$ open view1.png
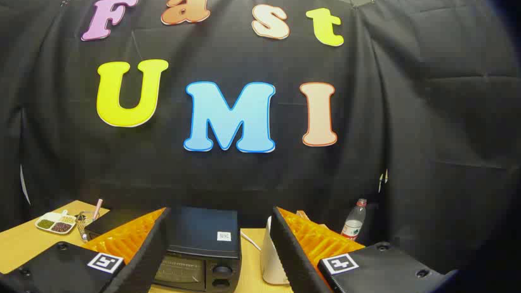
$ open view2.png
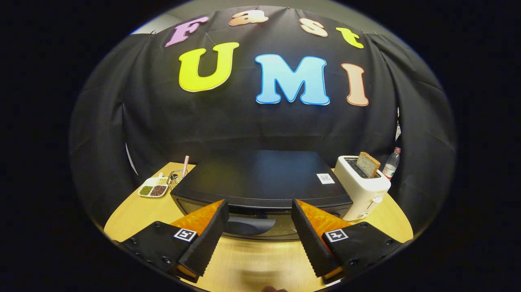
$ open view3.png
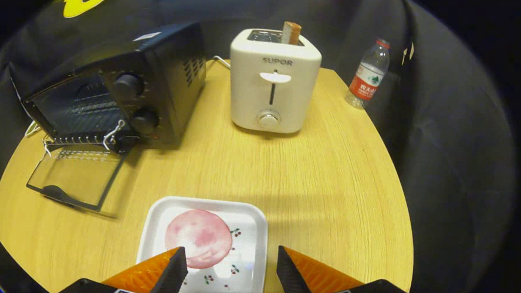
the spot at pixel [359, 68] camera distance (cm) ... 36.3
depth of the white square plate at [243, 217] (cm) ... 22.2
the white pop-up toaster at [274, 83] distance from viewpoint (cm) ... 24.8
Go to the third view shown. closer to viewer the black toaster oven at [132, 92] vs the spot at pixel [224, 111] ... black toaster oven at [132, 92]
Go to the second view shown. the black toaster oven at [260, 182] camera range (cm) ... 24.5
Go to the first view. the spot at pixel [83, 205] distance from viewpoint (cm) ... 65.3
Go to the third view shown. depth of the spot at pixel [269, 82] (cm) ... 24.7
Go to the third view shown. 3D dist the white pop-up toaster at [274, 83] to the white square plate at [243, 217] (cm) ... 20.5
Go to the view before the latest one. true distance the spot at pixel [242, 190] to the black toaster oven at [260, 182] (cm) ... 4.2
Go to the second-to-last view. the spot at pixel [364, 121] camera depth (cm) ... 60.1
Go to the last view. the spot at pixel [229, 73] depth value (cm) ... 52.7
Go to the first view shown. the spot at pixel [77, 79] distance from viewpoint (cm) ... 61.7
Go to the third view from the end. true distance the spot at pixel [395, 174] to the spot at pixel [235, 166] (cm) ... 71.1
